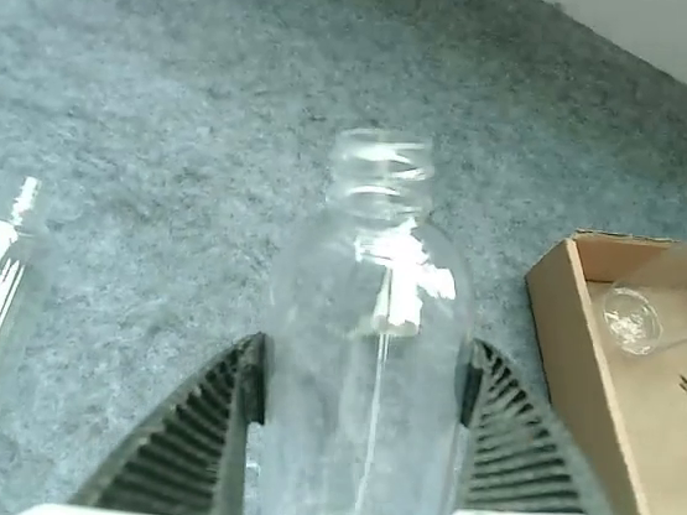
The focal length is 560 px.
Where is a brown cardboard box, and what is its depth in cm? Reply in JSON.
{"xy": [641, 415], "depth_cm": 27.3}
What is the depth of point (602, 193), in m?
0.338
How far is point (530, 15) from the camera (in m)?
0.400
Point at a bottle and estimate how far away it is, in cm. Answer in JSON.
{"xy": [373, 301], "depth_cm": 10.7}
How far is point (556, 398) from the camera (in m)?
0.258
